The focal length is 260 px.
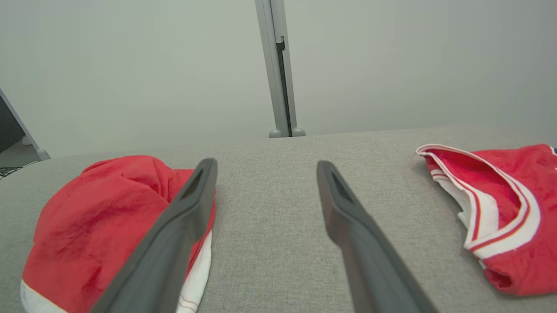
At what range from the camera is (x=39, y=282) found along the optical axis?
0.571 feet

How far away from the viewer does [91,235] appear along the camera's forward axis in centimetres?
20.3

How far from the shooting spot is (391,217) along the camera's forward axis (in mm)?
264

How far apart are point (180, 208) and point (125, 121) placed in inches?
35.62

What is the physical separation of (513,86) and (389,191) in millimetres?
584

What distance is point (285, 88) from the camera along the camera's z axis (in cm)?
71.3

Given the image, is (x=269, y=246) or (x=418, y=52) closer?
(x=269, y=246)

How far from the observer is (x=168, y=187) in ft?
0.894

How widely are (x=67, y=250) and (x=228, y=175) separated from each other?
0.206m

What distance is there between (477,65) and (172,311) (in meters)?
0.777

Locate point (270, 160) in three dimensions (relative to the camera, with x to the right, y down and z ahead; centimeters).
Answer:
(-1.2, 0.6, 39.0)

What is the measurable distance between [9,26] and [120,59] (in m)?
0.382

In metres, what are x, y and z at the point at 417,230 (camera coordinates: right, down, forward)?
(0.134, 0.071, 0.248)

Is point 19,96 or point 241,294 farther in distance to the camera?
point 19,96

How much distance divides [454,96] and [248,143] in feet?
1.800

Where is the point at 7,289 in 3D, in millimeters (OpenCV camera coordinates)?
(-294, 146, 249)

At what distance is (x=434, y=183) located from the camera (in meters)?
0.301

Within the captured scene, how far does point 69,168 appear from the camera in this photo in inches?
19.29

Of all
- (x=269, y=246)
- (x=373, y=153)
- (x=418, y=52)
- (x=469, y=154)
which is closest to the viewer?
(x=269, y=246)

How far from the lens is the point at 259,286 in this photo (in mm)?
219

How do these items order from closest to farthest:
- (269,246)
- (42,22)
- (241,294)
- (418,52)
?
(241,294) < (269,246) < (418,52) < (42,22)

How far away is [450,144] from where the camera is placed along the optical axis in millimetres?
377

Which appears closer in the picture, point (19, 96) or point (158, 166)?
point (158, 166)
